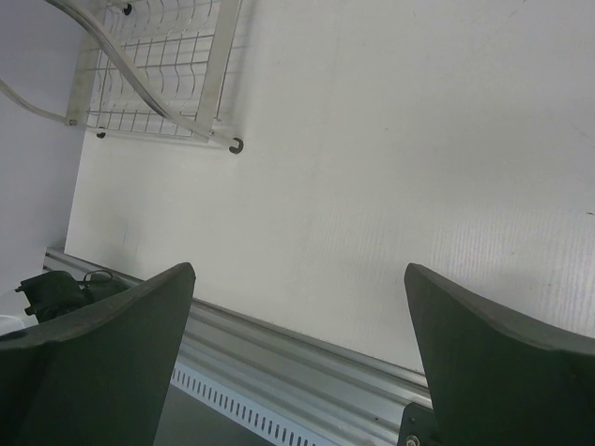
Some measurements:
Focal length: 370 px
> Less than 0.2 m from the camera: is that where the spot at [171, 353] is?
yes
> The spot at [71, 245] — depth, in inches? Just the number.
30
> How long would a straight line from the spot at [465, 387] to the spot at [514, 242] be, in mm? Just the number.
295
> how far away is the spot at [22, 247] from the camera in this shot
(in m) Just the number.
0.78
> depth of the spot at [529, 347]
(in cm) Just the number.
7
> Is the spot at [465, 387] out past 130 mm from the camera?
no
